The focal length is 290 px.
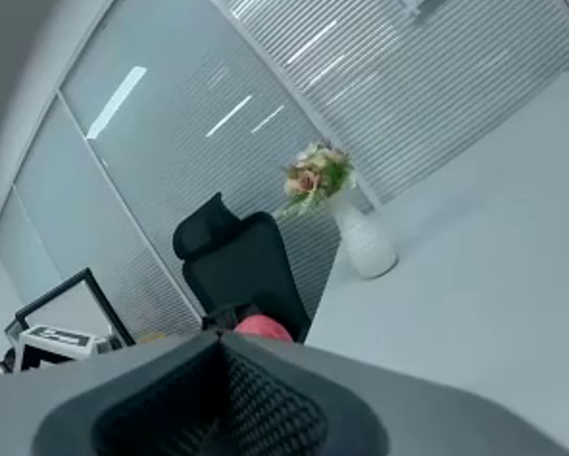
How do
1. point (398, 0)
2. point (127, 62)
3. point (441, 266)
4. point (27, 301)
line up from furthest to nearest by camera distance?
point (27, 301) > point (127, 62) > point (398, 0) > point (441, 266)

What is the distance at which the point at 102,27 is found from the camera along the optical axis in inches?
46.14

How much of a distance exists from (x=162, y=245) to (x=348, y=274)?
1094 mm

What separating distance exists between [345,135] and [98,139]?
133.3 centimetres

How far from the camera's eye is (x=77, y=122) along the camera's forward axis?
4.573ft

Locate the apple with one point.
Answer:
[270,328]

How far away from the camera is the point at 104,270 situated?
66.12 inches

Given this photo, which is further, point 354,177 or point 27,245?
point 27,245

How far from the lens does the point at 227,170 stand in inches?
49.68

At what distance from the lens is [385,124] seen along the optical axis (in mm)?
1049

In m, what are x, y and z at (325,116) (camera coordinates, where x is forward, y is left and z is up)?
(1.092, -0.170, 0.430)

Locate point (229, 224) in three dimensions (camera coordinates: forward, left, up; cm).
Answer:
(103.9, 19.7, 1.2)

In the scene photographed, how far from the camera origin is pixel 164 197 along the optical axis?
1.390 meters

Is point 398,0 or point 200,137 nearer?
point 398,0

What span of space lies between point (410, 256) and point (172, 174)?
1.136m

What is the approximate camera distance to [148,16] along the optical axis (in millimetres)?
1102

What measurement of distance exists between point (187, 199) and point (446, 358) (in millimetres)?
1263

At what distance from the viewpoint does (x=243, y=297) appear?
1118 mm
